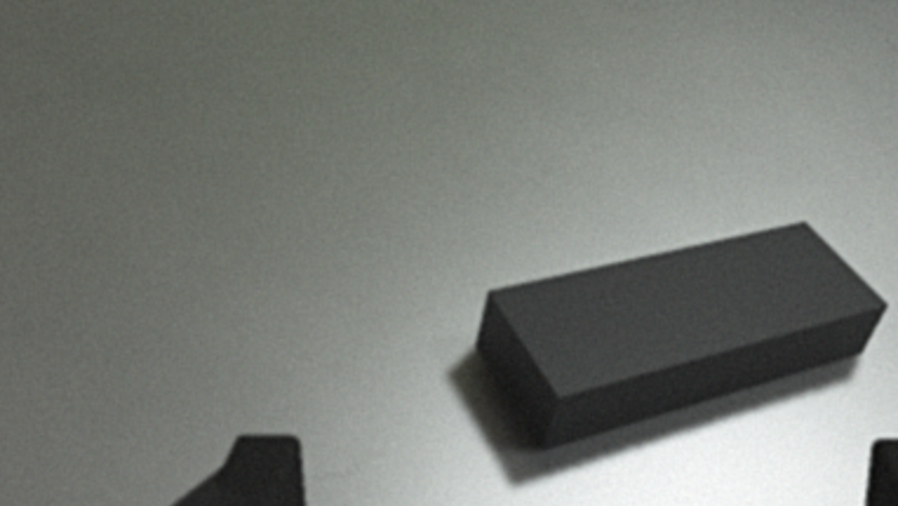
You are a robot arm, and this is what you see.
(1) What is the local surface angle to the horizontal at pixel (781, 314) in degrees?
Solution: 0 degrees
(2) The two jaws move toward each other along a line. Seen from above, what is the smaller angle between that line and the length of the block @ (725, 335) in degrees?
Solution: 29 degrees
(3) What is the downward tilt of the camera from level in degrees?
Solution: 40 degrees
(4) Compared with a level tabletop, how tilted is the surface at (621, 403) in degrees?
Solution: 90 degrees
